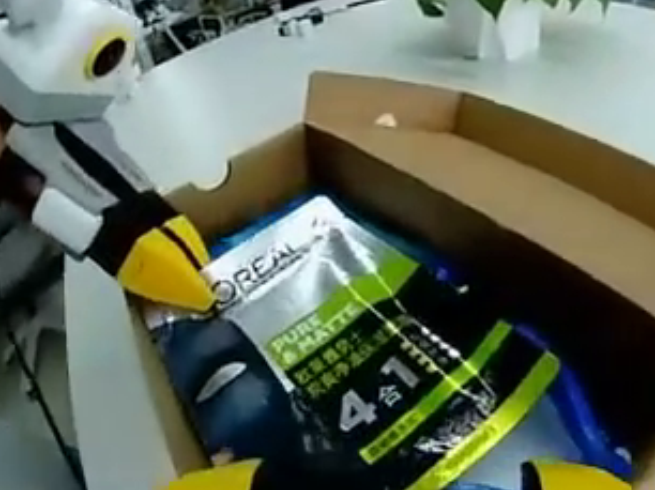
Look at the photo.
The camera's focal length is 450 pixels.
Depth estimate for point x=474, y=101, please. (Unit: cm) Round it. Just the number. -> 36
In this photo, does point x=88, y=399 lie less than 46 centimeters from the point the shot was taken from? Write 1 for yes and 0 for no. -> 1
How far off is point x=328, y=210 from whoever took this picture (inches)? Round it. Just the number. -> 9
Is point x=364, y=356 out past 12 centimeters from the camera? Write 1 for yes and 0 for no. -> 1
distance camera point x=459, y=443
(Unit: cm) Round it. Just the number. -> 13
